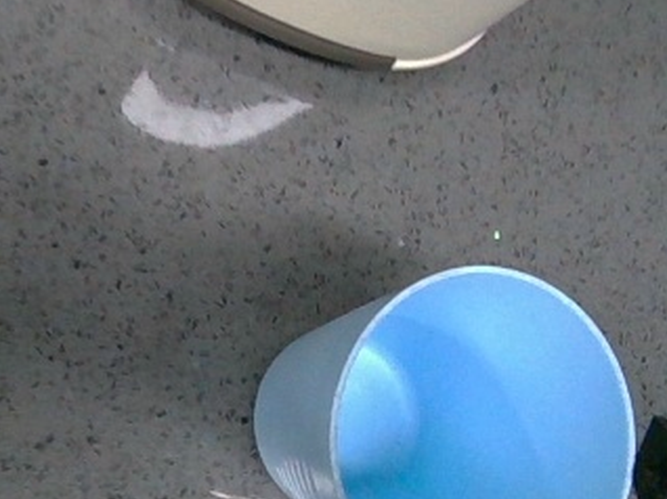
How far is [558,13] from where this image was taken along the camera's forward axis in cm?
33.2

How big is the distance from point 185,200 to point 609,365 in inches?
5.04

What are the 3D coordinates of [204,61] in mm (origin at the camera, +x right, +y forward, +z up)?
(-42, 268, 60)

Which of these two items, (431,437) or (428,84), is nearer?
(431,437)

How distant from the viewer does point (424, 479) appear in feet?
0.828

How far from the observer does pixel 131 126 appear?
254mm

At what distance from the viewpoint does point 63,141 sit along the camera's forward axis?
245 millimetres

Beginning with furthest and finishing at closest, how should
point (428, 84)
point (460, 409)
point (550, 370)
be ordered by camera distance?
point (428, 84)
point (460, 409)
point (550, 370)

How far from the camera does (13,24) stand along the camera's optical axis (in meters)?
0.244

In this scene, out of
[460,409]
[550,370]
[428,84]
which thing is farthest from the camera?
[428,84]

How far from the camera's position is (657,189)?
33.7 centimetres

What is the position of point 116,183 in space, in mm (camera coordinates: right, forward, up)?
(-66, 250, 20)

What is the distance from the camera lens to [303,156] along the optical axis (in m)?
0.278

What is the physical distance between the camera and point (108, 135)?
0.251 meters

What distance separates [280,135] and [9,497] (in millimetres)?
140

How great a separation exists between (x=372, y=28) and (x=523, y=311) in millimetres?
95

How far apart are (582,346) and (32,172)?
15.8cm

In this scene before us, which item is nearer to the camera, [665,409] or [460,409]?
[460,409]

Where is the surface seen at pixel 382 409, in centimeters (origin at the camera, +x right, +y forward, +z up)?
(1.5, 26.7, -5.1)

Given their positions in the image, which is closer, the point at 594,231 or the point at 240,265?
the point at 240,265

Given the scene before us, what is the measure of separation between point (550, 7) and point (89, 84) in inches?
6.99

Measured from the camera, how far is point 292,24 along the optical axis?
0.255 m

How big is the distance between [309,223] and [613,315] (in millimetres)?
121
